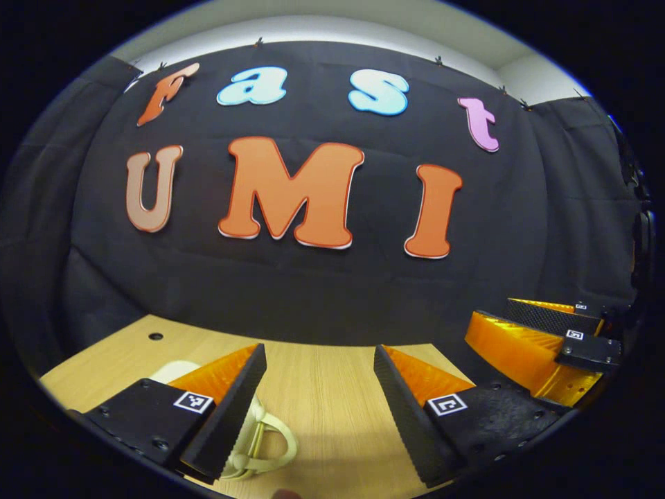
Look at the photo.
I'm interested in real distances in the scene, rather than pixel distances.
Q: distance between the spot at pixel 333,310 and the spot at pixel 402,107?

28.6 inches.

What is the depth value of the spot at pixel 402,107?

19.8 inches.

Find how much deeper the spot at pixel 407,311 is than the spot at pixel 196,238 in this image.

4.5 inches.

